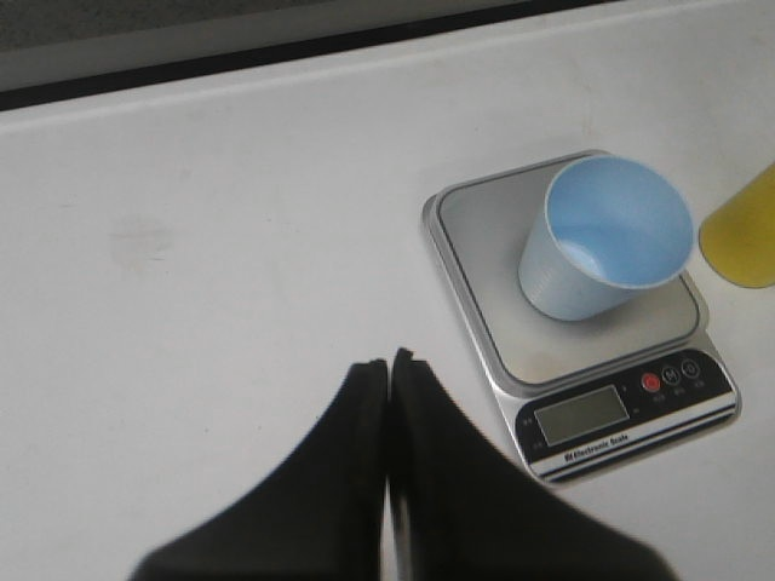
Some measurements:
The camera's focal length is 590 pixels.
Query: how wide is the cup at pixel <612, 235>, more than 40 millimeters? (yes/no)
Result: Yes.
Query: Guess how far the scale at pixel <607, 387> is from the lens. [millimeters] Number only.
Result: 361
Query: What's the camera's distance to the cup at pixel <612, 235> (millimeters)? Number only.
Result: 344
